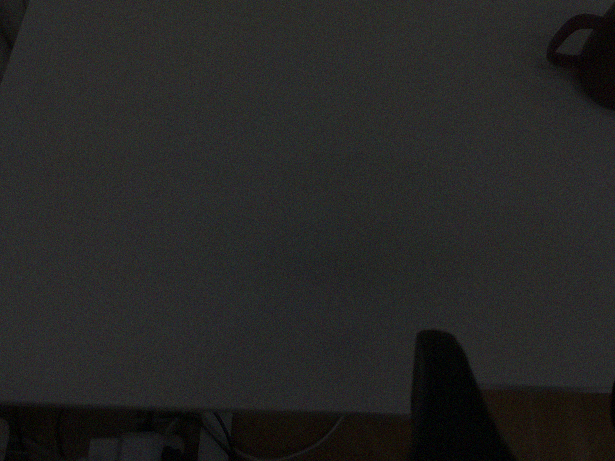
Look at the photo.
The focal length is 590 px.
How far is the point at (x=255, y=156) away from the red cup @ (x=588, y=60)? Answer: 12.6 inches
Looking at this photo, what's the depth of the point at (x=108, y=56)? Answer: 23.0 inches
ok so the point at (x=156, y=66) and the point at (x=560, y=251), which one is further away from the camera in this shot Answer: the point at (x=156, y=66)
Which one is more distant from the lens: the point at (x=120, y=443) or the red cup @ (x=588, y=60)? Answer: the point at (x=120, y=443)
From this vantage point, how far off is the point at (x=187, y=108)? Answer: 22.0 inches
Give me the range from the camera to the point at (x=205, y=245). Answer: 19.6 inches
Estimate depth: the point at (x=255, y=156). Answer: 21.1 inches
